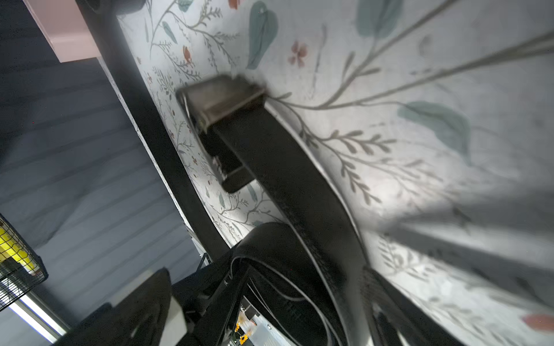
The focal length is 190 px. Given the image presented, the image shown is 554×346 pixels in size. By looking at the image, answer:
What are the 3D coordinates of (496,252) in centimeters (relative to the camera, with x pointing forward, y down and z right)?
(7.1, 2.8, 8.3)

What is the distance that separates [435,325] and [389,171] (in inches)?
2.01

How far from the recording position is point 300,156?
111 millimetres

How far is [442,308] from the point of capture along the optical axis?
0.097 metres

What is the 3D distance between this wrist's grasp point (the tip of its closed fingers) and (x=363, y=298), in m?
0.046

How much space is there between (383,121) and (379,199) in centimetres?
3.7

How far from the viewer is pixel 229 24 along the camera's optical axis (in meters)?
0.115

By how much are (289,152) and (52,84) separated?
61.4cm

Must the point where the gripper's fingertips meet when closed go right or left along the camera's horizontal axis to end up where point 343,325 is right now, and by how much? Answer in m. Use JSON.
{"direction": "right", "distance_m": 0.041}

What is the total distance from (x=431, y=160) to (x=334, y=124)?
0.040m

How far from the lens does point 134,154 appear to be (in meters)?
0.554

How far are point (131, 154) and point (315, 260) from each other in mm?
615

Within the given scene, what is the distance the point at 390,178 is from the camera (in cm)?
8.7

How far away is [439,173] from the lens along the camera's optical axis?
0.238ft

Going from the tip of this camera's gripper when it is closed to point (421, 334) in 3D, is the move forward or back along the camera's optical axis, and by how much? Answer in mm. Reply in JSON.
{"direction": "back", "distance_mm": 35}

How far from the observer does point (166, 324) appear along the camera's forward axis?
0.127m

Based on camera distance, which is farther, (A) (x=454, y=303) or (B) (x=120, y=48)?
(B) (x=120, y=48)

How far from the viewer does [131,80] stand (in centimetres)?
27.3

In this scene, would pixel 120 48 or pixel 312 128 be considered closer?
pixel 312 128

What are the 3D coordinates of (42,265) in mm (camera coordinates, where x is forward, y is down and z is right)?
(387, 180, -453)

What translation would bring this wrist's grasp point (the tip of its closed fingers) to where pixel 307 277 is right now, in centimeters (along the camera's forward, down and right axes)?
(3.1, 1.5, 2.4)

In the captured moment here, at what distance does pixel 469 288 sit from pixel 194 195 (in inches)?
13.26

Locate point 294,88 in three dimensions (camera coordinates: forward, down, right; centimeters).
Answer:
(10.2, -4.0, 1.3)

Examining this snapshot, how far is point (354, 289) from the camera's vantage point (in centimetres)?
11.0

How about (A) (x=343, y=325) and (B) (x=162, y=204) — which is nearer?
(A) (x=343, y=325)

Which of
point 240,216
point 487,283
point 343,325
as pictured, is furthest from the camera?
point 240,216

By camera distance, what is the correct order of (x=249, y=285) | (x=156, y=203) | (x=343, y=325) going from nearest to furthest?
(x=343, y=325) → (x=249, y=285) → (x=156, y=203)
